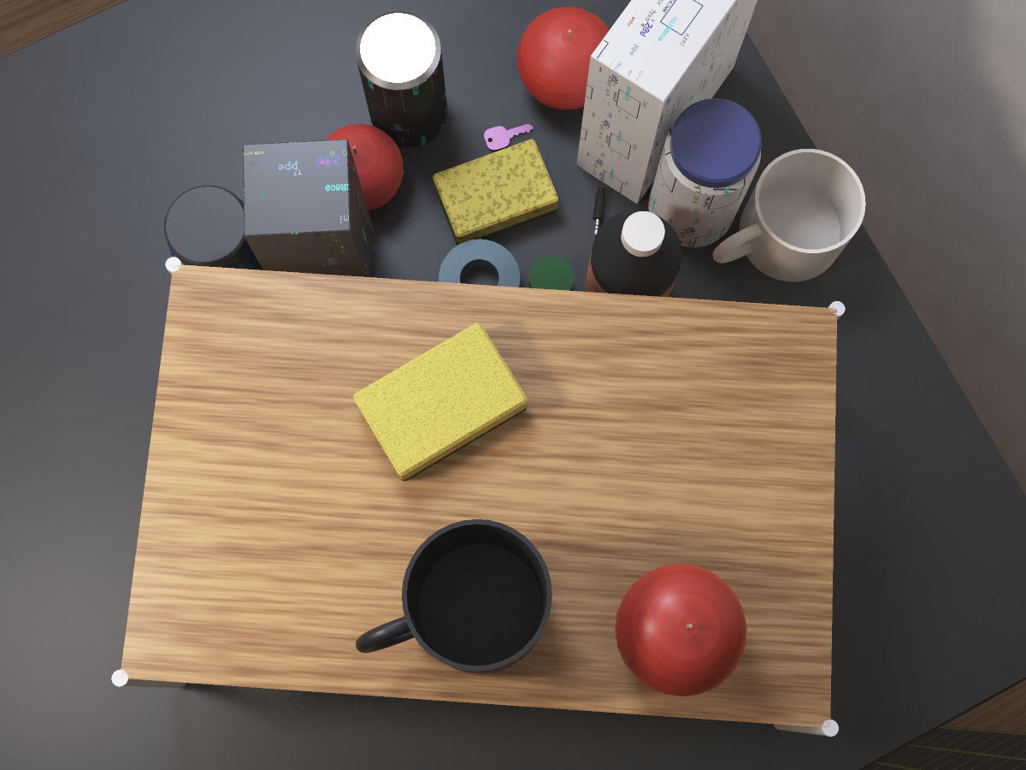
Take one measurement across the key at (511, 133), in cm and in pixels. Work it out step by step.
Physical size ≈ 4.1 cm
Endpoints: (486, 141), (533, 128)
Size in the image = √((533 - 486)² + (141 - 128)²) = 49 px
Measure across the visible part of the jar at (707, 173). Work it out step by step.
Physical size ≈ 6.9 cm
Endpoints: (662, 152), (745, 192)
Size in the image = √((745 - 662)² + (192 - 152)²) = 92 px
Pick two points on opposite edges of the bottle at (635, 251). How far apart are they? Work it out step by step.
Physical size ≈ 6.6 cm
Endpoints: (592, 249), (681, 255)
Size in the image = √((681 - 592)² + (255 - 249)²) = 89 px
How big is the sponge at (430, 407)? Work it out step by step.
Physical size ≈ 9.9 cm
Endpoints: (377, 439), (505, 363)
Size in the image = √((505 - 377)² + (439 - 363)²) = 149 px
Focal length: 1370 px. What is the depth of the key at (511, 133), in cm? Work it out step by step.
Distance = focal length · physical size / size in the image = 1370 · 4.1 / 49 = 114.6 cm
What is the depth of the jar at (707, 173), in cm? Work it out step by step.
Distance = focal length · physical size / size in the image = 1370 · 6.9 / 92 = 102.8 cm
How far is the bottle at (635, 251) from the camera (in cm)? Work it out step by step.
Distance = focal length · physical size / size in the image = 1370 · 6.6 / 89 = 101.6 cm
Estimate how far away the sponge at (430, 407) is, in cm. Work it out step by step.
Distance = focal length · physical size / size in the image = 1370 · 9.9 / 149 = 91.0 cm
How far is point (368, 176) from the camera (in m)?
1.093
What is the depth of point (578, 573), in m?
0.915
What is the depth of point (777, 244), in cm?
107.1
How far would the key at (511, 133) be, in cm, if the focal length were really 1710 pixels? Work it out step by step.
Distance = focal length · physical size / size in the image = 1710 · 4.1 / 49 = 143.1 cm
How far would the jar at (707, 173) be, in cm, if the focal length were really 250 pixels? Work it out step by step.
Distance = focal length · physical size / size in the image = 250 · 6.9 / 92 = 18.8 cm
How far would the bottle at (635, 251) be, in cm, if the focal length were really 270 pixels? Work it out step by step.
Distance = focal length · physical size / size in the image = 270 · 6.6 / 89 = 20.0 cm
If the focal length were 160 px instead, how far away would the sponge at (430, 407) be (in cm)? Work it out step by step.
Distance = focal length · physical size / size in the image = 160 · 9.9 / 149 = 10.6 cm
